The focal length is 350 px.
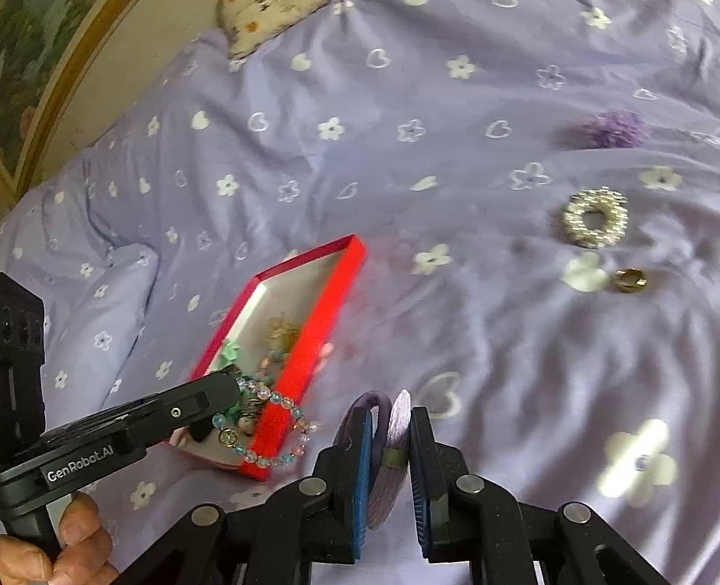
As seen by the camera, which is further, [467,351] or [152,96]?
[152,96]

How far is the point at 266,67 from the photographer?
0.555 m

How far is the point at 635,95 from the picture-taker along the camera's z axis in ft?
1.093

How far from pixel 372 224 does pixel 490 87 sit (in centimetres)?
30.0

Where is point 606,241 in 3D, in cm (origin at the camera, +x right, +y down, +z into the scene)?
(18.7, -4.4, 22.1)

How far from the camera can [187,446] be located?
0.350 meters

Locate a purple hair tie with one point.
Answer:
(392,449)

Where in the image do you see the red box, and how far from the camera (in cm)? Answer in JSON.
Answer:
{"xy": [315, 328], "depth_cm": 33.4}

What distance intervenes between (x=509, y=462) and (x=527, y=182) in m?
0.288

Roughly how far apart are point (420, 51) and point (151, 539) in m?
0.757

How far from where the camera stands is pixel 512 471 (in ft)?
0.487

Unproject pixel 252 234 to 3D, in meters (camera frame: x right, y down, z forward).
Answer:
(-0.203, -0.111, 0.638)

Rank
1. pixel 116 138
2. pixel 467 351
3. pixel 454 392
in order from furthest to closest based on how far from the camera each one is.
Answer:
pixel 116 138
pixel 467 351
pixel 454 392

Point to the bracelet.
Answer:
(286,438)

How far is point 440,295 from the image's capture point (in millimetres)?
292

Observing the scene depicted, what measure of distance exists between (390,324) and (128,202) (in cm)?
82.1

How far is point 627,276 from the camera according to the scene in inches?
7.62

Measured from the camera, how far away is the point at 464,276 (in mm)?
291

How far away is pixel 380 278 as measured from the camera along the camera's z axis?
366mm

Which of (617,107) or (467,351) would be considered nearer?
(467,351)
